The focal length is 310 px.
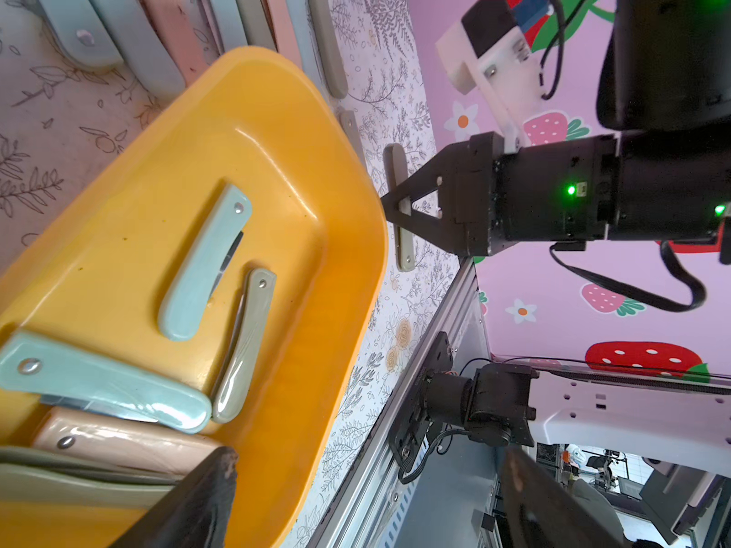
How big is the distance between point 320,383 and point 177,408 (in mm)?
85

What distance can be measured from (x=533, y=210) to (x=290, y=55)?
216 millimetres

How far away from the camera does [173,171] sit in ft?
0.60

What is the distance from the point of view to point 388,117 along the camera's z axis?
1.266 feet

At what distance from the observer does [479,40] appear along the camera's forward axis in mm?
191

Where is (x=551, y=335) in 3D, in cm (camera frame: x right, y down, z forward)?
(39.9, 12.5, 63.9)

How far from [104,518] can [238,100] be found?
21.2cm

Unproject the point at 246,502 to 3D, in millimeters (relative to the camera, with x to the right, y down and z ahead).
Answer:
(-72, 130, 185)

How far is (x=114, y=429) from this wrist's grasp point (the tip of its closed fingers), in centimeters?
13.3

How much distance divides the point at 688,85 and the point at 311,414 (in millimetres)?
249

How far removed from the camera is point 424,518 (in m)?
0.44

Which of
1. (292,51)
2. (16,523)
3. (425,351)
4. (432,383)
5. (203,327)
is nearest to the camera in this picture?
(16,523)

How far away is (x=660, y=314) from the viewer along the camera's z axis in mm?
513

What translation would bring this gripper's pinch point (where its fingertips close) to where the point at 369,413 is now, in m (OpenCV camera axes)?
(0.002, 0.097, 0.254)

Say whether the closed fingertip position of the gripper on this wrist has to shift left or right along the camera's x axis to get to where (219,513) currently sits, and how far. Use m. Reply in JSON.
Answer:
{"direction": "left", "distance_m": 0.042}

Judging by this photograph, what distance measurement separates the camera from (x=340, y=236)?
0.894ft

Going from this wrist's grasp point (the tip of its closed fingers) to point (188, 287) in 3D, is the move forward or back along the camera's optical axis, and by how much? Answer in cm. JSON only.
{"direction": "forward", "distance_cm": 8.3}

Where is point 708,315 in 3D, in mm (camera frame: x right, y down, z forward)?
(561, 63, 479)

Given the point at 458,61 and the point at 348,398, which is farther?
the point at 348,398

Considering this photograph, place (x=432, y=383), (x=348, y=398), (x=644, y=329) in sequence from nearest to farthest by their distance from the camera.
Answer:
(x=348, y=398) → (x=432, y=383) → (x=644, y=329)

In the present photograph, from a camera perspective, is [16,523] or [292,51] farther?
[292,51]

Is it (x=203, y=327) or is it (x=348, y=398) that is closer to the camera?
(x=203, y=327)

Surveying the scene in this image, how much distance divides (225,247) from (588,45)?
0.51 m

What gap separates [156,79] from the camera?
0.18 m

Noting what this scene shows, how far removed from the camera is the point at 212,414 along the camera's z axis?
18.8cm

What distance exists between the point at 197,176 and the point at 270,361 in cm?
13.0

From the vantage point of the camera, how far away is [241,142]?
0.21 m
